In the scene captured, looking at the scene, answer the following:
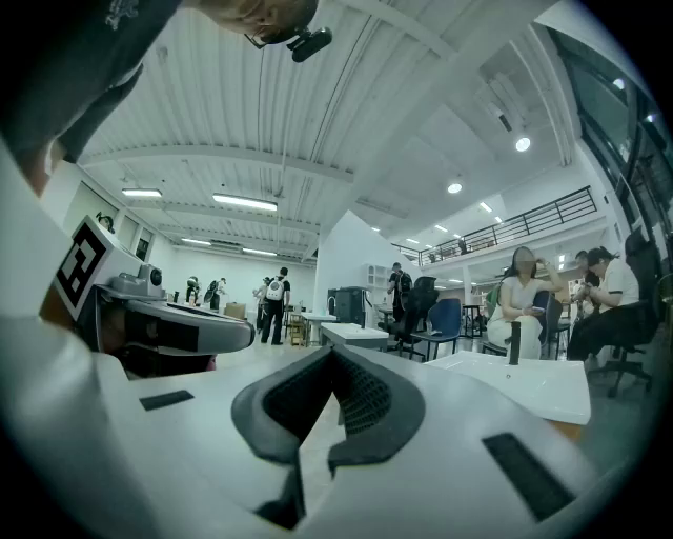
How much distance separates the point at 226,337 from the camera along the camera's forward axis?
4.08 inches

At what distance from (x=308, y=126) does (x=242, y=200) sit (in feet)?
5.114

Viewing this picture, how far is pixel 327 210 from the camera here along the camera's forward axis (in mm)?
3260

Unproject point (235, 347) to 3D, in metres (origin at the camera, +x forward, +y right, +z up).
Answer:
(0.107, -0.080, -0.067)

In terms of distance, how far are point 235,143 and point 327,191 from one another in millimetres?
1650

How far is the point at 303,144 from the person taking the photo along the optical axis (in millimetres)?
1745

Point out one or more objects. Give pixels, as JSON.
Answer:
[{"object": "basin", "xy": [515, 384]}]

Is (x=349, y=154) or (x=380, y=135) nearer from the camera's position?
(x=380, y=135)

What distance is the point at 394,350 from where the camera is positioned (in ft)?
6.265

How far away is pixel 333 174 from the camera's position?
210.1 cm

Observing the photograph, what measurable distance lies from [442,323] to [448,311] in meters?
0.159

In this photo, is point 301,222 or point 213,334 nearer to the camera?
point 213,334

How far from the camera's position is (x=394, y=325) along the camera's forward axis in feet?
6.113

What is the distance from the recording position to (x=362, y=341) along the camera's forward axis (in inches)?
45.11

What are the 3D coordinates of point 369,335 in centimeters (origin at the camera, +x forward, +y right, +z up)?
(118.3, 28.2, -55.9)

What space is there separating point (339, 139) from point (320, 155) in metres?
0.358

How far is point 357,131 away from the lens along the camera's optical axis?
153.2 cm

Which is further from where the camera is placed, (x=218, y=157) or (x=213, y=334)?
(x=218, y=157)
